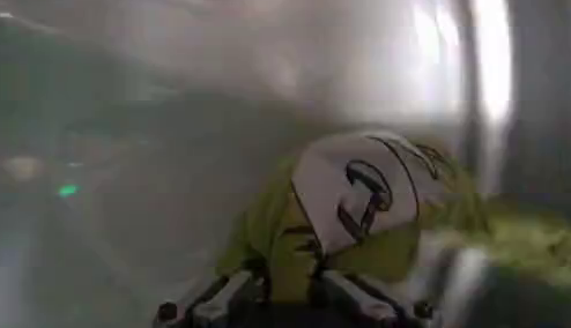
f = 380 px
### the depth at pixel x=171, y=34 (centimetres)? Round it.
About 18 centimetres

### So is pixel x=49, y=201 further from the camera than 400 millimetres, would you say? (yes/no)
No

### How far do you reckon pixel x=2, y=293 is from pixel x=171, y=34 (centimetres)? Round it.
About 14 centimetres

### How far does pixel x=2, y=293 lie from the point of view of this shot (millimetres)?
About 167 millimetres

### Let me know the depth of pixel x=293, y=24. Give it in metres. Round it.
About 0.19 metres

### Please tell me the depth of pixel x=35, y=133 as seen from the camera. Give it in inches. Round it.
About 7 inches

